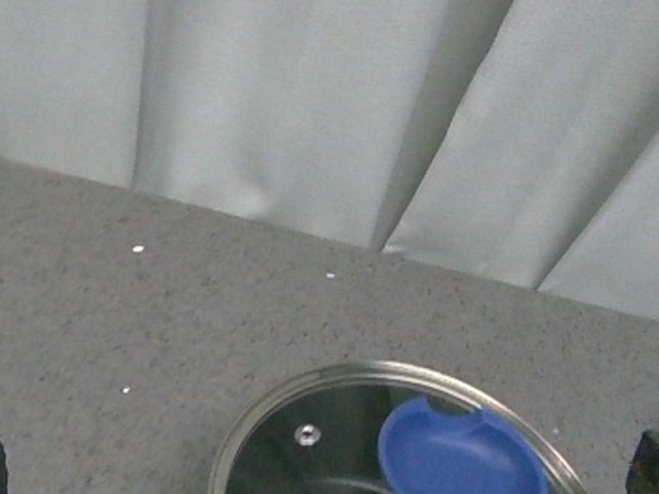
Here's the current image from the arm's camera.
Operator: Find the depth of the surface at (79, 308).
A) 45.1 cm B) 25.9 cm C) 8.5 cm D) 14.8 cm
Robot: A
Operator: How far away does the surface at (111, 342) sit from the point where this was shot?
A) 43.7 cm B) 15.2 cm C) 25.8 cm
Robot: A
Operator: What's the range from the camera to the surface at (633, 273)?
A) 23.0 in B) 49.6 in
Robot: A
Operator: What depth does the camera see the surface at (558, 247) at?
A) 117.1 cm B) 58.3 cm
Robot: B
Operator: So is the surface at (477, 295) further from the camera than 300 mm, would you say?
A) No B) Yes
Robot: B
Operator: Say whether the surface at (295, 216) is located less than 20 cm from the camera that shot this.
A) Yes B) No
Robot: B
